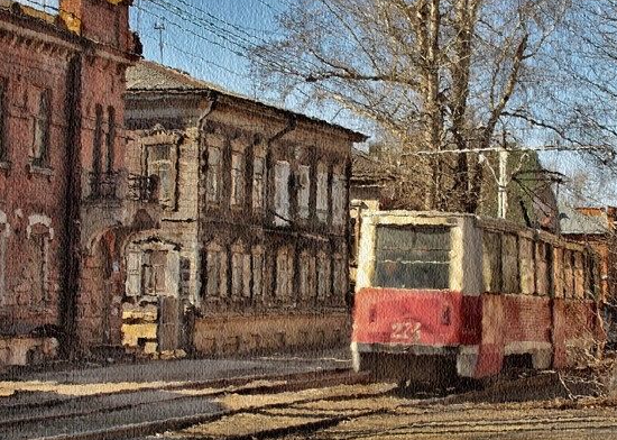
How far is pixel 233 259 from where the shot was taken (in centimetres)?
4215

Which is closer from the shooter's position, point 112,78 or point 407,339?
point 407,339

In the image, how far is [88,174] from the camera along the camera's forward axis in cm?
3390

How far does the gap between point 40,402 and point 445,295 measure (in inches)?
256

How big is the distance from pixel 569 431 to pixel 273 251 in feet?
93.8

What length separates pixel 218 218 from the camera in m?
41.2

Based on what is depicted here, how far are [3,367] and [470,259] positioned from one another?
1107 centimetres

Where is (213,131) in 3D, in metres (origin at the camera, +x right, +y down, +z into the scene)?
(-2.70, -2.51, 40.58)

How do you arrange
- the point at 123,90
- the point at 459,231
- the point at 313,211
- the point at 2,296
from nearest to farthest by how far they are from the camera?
1. the point at 459,231
2. the point at 2,296
3. the point at 123,90
4. the point at 313,211

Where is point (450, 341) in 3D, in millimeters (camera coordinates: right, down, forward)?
(2250, 1930, 22414)

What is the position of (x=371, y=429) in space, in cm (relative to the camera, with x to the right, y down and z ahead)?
(78, 258, 1744)

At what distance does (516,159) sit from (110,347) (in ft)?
58.1

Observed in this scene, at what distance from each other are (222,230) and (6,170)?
446 inches

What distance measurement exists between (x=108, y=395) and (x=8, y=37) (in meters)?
10.5

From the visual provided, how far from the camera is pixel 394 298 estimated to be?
2293cm

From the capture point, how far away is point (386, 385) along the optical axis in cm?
2614

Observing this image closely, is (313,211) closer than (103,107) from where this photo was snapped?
No

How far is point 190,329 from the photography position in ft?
124

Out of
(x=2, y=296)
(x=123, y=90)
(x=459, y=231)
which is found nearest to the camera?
(x=459, y=231)

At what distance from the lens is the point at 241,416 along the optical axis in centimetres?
1940

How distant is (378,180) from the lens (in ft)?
185

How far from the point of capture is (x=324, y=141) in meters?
48.3

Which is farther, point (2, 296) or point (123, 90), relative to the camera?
point (123, 90)
